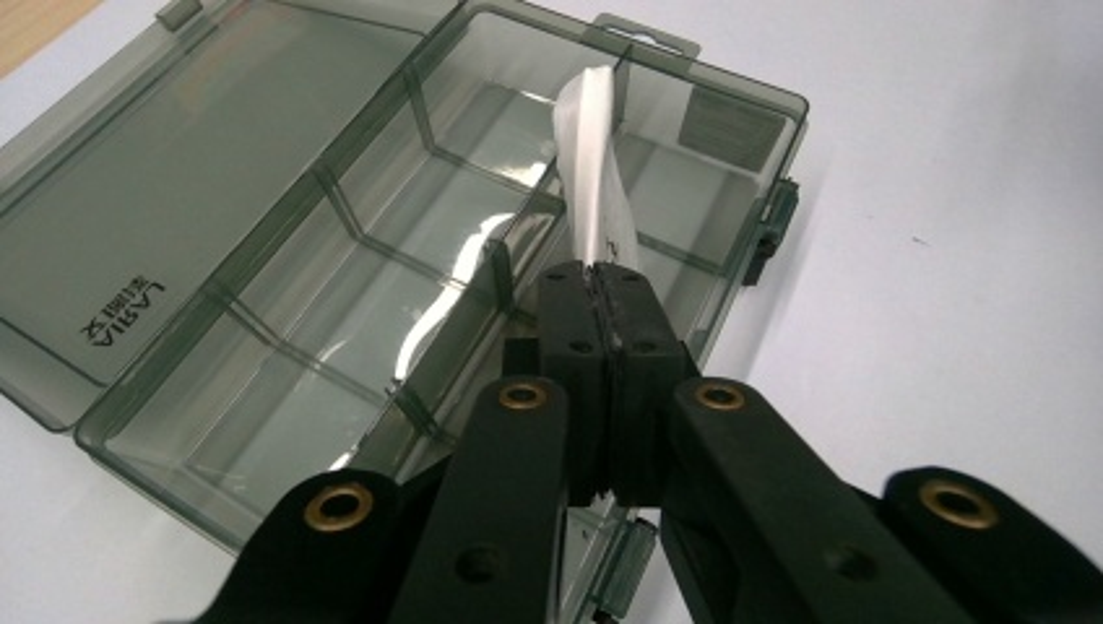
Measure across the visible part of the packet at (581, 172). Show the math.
Physical size ≈ 1.5 cm
Edge pixels: (561, 175), (618, 167)
Size in the image = √((618 - 561)² + (175 - 167)²) = 58 px
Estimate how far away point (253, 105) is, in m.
0.237
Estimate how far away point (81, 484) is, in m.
0.172
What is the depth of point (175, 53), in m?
0.250
